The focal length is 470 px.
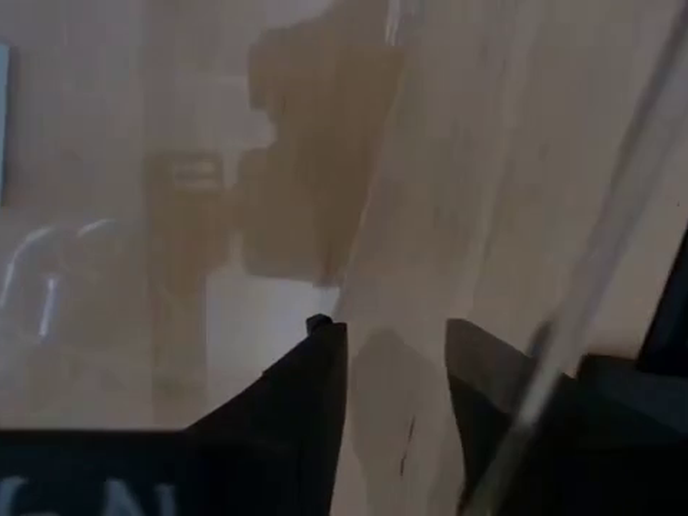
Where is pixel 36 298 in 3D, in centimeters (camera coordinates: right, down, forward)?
(-8.3, 1.1, 12.7)

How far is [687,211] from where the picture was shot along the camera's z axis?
0.129m

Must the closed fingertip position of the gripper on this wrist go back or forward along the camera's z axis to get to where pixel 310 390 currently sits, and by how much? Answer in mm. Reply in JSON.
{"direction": "back", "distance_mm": 40}

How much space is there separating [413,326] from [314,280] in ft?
0.109

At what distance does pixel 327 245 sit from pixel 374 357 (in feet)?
0.128

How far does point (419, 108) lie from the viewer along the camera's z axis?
0.384 ft

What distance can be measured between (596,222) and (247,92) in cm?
10.2

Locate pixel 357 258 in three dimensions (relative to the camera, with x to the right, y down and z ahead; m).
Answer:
(0.004, 0.000, 0.130)

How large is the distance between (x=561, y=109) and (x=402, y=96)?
4.3 centimetres

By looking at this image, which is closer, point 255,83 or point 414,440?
point 255,83

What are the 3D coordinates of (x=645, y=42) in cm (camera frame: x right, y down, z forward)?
(7.7, -5.5, 11.5)

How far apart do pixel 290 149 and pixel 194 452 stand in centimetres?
9.4

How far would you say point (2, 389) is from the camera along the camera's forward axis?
0.442 feet

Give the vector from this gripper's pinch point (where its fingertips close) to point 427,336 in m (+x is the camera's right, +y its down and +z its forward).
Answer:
(0.011, 0.004, 0.032)

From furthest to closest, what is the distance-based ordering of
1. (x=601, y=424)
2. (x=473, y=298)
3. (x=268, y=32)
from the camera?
(x=473, y=298)
(x=268, y=32)
(x=601, y=424)

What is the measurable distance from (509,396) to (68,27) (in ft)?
0.392

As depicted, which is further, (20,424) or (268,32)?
(20,424)

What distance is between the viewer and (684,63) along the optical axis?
0.384 feet

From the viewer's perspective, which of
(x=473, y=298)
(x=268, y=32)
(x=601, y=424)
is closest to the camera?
(x=601, y=424)

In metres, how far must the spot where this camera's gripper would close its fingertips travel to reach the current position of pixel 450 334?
0.036

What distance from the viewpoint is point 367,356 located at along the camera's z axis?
141 mm

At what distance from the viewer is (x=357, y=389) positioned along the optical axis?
5.72 inches

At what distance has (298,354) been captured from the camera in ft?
0.272

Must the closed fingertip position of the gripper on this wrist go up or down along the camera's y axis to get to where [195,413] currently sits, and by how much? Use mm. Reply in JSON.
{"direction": "down", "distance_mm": 28}

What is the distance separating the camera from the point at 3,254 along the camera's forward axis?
122 millimetres

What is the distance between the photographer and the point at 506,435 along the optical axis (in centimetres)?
7.4

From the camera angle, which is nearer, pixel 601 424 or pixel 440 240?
pixel 601 424
